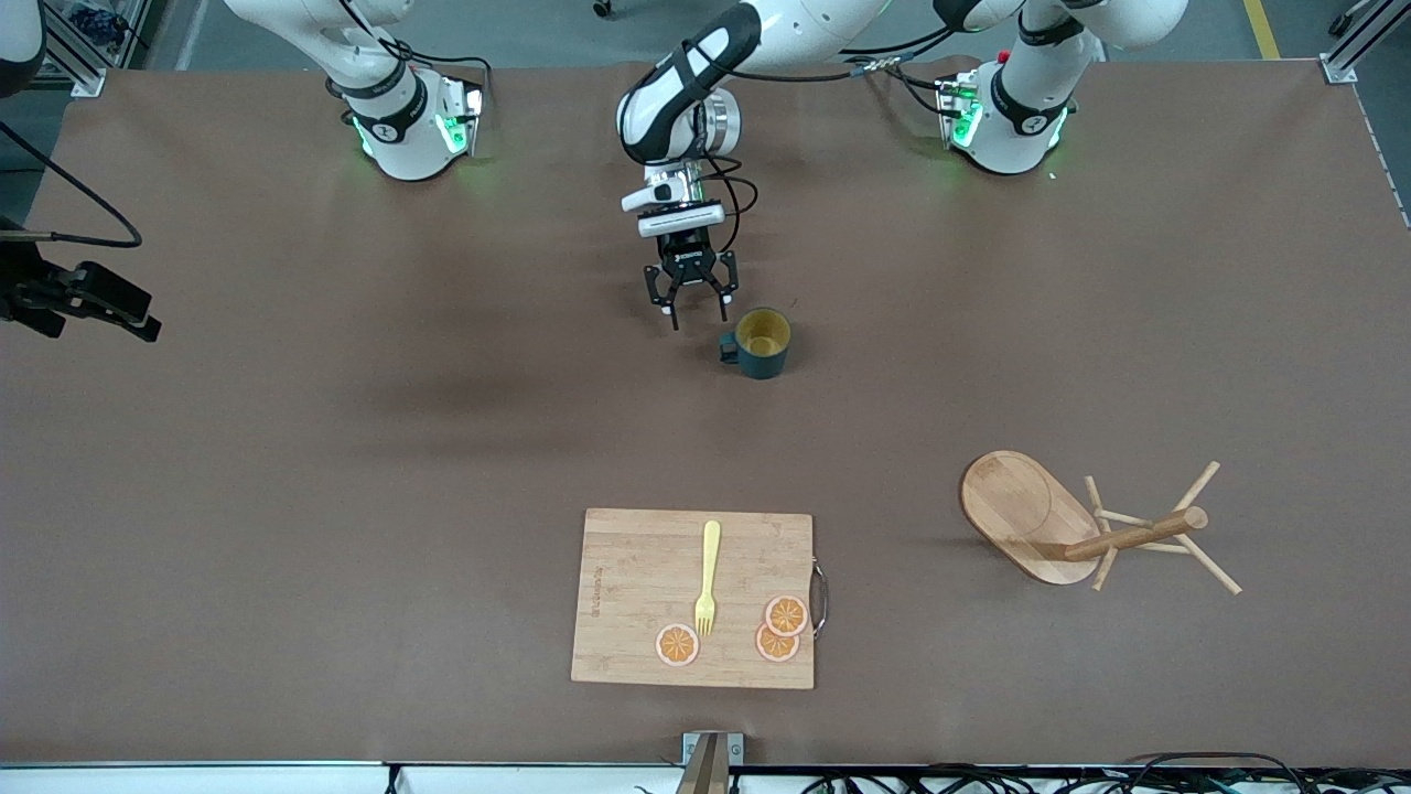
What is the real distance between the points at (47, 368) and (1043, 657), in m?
1.58
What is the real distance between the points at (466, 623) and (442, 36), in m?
2.19
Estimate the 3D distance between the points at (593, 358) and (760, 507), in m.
0.36
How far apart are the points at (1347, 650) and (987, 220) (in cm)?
79.7
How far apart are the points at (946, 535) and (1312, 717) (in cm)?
51.2
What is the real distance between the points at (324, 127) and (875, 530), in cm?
121.0
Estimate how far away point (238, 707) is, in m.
0.99
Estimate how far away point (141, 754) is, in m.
0.97
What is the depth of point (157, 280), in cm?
123.6
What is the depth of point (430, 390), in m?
1.15
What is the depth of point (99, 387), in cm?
115.6
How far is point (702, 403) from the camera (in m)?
1.14
